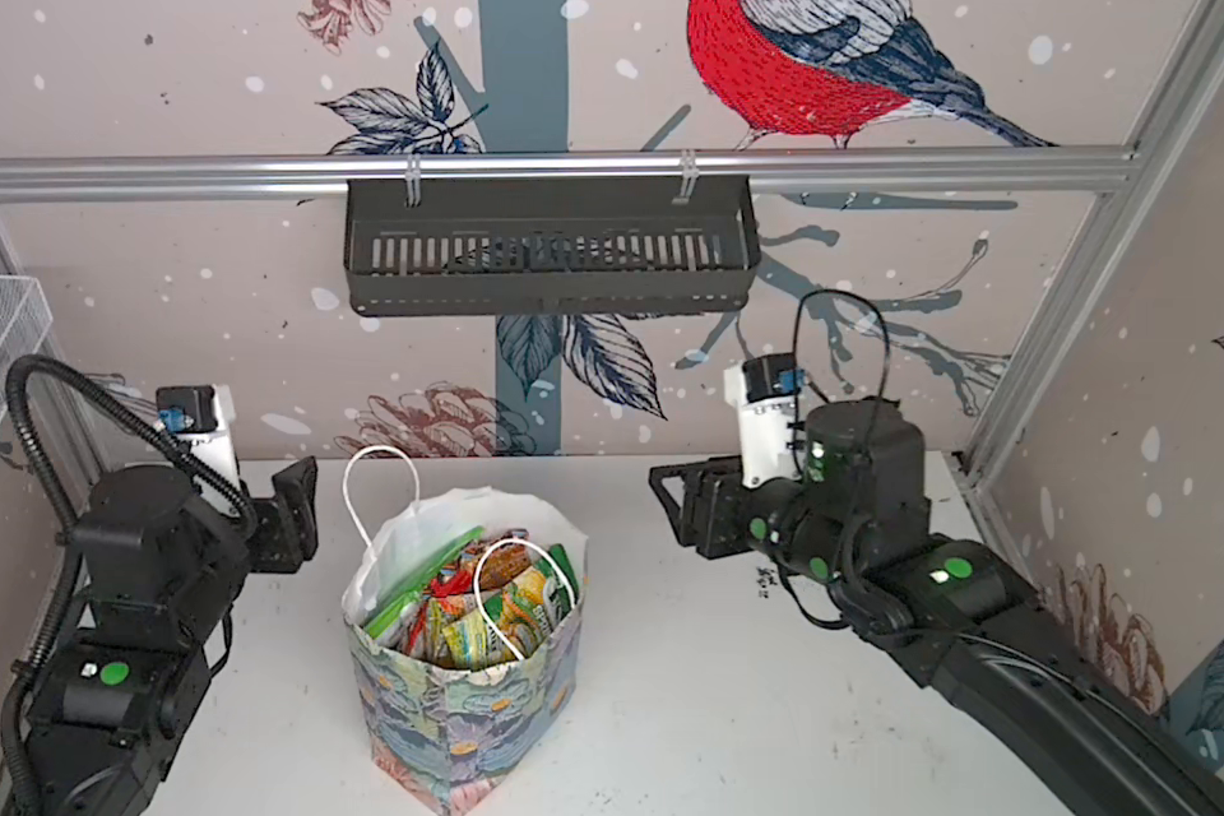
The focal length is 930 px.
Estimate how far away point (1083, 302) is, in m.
1.05
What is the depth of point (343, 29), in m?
0.87
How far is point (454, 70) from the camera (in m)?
0.90
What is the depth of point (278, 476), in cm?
65.8
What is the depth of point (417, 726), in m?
0.80
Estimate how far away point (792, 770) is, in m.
0.95
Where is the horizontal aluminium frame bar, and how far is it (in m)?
(356, 176), 0.932 m
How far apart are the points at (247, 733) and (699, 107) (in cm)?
79.4
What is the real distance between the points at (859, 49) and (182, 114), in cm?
66.1
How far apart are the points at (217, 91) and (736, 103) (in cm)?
51.4
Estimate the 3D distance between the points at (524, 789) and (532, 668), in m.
0.24
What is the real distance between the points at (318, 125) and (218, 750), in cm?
65.3
